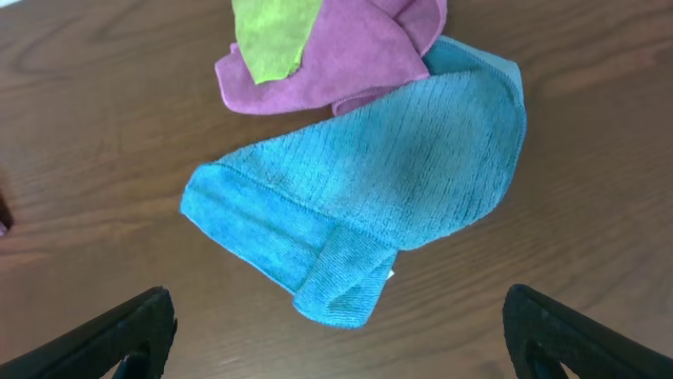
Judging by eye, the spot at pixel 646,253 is 24.6 cm from the camera.
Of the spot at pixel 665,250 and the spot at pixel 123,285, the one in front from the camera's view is the spot at pixel 665,250.
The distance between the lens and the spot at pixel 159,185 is 32.3 cm.
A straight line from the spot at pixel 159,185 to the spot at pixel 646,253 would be 40.4 cm long.
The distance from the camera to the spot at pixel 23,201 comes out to 34.2 cm.
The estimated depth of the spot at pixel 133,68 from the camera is 37.1 cm.
